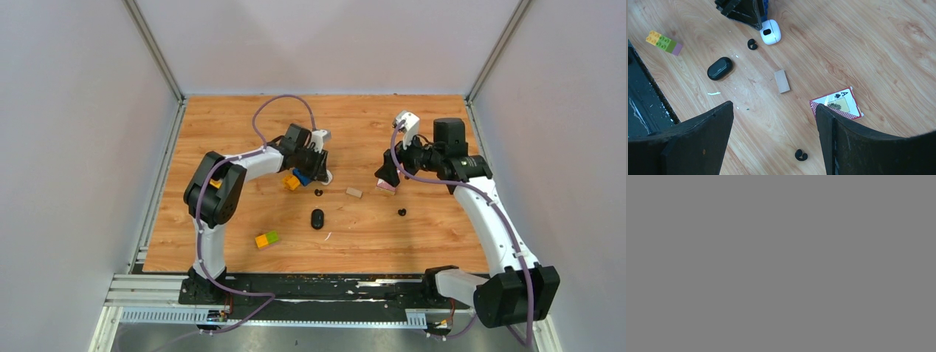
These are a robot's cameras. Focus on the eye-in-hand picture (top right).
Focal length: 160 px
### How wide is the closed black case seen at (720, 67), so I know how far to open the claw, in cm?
4.0

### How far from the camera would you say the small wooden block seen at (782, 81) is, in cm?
34.9

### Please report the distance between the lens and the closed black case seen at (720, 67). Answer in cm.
36.2

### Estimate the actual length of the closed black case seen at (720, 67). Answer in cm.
6.6

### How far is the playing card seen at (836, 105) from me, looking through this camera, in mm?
319

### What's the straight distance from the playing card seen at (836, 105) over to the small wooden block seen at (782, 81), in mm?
126

